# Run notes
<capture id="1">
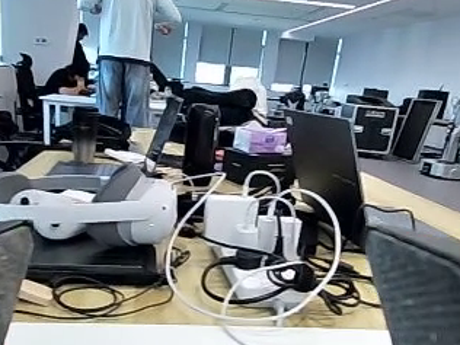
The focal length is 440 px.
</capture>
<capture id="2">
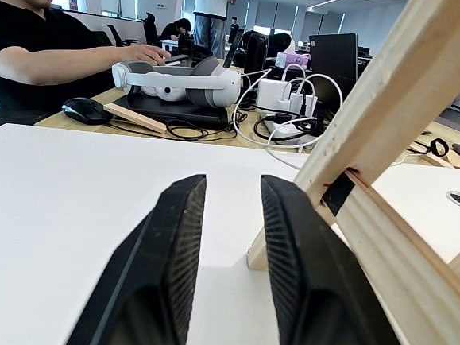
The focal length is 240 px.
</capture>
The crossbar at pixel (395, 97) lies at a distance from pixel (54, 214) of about 28.7 centimeters.
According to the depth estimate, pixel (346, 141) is 10.4 centimeters from the camera.
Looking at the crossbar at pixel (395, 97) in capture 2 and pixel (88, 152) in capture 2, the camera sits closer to the crossbar at pixel (395, 97) in capture 2.
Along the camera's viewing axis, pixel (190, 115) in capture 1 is 122.6 centimeters out.
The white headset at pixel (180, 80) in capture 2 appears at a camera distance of 52.1 centimeters.
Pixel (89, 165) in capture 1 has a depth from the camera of 130.3 centimeters.
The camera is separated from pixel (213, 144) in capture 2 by 46.3 centimeters.
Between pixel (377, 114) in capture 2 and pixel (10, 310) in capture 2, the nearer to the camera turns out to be pixel (377, 114) in capture 2.
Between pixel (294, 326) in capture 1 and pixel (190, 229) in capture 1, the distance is 30.2 centimeters.
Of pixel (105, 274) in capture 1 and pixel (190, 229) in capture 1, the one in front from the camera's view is pixel (105, 274) in capture 1.
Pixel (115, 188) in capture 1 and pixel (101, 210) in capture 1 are 3.8 centimeters apart.
